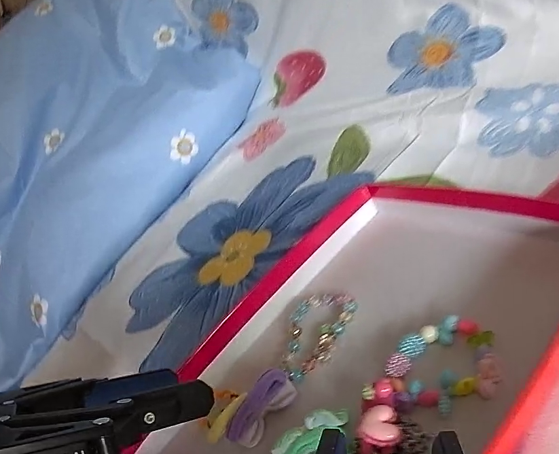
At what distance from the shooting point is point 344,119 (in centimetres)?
47.1

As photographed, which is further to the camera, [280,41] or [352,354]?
[280,41]

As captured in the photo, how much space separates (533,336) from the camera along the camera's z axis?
0.163 m

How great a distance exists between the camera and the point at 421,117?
0.386 metres

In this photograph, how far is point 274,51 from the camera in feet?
2.052

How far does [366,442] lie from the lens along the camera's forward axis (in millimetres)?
158

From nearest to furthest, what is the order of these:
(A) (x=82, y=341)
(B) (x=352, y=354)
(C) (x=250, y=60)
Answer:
1. (B) (x=352, y=354)
2. (A) (x=82, y=341)
3. (C) (x=250, y=60)

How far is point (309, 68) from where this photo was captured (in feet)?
1.924

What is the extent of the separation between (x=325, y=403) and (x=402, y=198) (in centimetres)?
17.0

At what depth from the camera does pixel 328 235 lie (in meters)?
0.320

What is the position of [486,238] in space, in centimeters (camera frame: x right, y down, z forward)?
(12.6, 0.3, 23.5)

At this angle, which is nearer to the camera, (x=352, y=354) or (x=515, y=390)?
(x=515, y=390)

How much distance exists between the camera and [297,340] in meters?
0.258

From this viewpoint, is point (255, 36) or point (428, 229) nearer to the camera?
point (428, 229)

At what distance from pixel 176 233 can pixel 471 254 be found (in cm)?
37.1

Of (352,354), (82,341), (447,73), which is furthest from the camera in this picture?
(82,341)

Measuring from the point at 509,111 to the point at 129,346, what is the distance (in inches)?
16.09

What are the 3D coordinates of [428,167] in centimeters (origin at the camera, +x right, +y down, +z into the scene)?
(12.3, -5.4, 34.0)

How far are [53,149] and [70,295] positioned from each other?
1.014 feet

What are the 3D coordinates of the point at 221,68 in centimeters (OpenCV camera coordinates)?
(-10.6, -26.3, 65.5)

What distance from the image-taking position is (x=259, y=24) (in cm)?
61.4

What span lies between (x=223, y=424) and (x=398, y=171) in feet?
0.822

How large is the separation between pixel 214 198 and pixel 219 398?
0.310 metres
